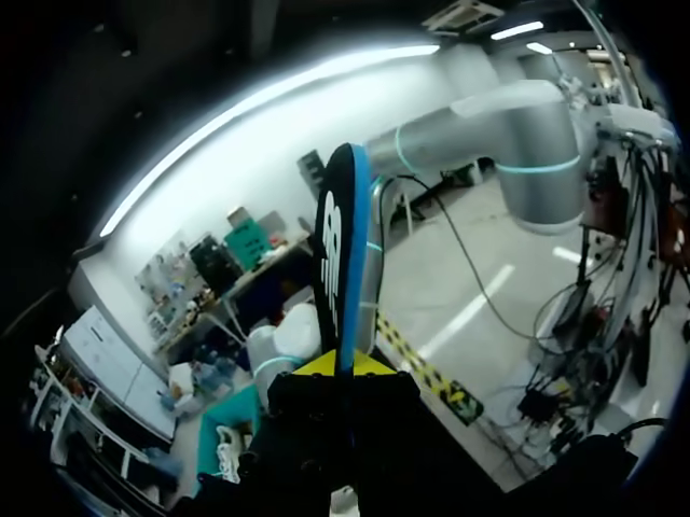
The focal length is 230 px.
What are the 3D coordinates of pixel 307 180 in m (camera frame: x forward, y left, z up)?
(2.537, 0.451, 0.989)

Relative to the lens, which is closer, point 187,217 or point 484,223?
point 484,223

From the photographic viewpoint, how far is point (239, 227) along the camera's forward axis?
2.397 meters

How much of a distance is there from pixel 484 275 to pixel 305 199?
7.449ft

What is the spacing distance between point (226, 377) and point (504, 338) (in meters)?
2.635

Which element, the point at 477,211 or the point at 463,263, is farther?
the point at 477,211

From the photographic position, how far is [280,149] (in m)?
2.572

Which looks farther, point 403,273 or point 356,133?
point 356,133

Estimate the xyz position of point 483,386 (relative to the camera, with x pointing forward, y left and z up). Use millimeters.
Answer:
(972, -769, -683)

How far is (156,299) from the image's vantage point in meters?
2.476

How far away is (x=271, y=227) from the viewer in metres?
2.819

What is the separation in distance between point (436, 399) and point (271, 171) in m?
2.892

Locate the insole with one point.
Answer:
[343,253]

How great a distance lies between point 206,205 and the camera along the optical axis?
2.462 meters

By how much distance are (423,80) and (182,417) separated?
20.432ft

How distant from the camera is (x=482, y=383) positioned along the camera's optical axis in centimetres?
98.8

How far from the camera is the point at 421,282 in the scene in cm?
204.8

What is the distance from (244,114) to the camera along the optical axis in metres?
2.290
